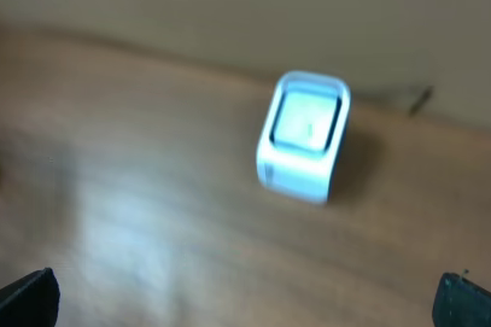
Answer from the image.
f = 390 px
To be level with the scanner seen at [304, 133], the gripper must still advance 0.348 m.
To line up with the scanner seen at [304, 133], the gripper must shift right.
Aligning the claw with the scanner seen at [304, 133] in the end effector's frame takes 0.065 m right and 0.102 m down.
